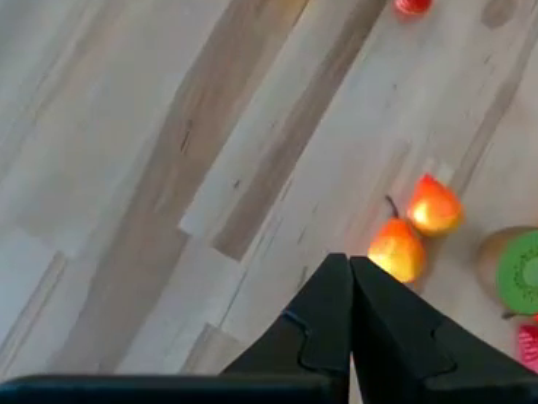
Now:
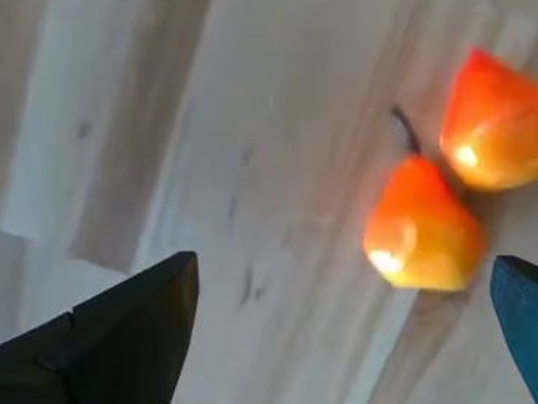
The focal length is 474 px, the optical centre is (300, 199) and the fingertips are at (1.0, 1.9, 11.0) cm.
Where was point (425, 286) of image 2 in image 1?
[397, 270]
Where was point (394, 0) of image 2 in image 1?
[392, 150]
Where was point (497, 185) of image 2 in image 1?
[433, 229]
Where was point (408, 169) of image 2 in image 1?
[393, 223]
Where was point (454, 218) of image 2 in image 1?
[413, 242]
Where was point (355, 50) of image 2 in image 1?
[372, 168]
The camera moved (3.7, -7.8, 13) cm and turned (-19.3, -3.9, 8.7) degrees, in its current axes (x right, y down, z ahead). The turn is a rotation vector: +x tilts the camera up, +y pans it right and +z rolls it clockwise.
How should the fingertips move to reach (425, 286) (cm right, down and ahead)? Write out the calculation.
Match in image 1: (397, 270)
Lens distortion: small
Corrected for the turn = (397, 270) rotated by (19.3, 3.9, -8.7) degrees = (430, 90)
Disparity in y = 90 − 286 = -196 px
Pixels from centre = 90 − 199 = -109 px
Depth = (focal length × move down − pixels from centre × move ahead) / disparity = (474 × (-7.8) − (-109) × 13) / (-196) = (-3697.2 − (-1417)) / (-196) = -2280.2 / (-196) = 11.6 cm
Right of the camera = (x − centre x) × depth / focal length = (425 − 300) × 11.6 / 474 = 3.1 cm
Down from the camera = (y − centre y) × depth / focal length = (286 − 199) × 11.6 / 474 = 2.1 cm
From the fingertips = (right, down, depth) − fingertips = (3.1, 2.1, 11.6) − (1.0, 1.9, 11.0) = (2.1, 0.2, 0.6) cm
If I closed now, would that point be between the fingertips? maybe
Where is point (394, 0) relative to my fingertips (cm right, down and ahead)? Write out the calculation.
Match in image 1: (392, 150)
Lens distortion: small
Corrected for the turn = (392, 150) rotated by (19.3, 3.9, -8.7) degrees = (415, -44)
Disparity in y = -44 − 0 = -44 px
Pixels from centre = -44 − 199 = -243 px
Depth = (focal length × move down − pixels from centre × move ahead) / disparity = (474 × (-7.8) − (-243) × 13) / (-44) = (-3697.2 − (-3159)) / (-44) = -538.2 / (-44) = 12.2 cm
Right of the camera = (x − centre x) × depth / focal length = (394 − 300) × 12.2 / 474 = 2.4 cm
Down from the camera = (y − centre y) × depth / focal length = (0 − 199) × 12.2 / 474 = -5.1 cm
From the fingertips = (right, down, depth) − fingertips = (2.4, -5.1, 12.2) − (1.0, 1.9, 11.0) = (1.4, -7.0, 1.2) cm
If I closed now, would that point be between the fingertips? no
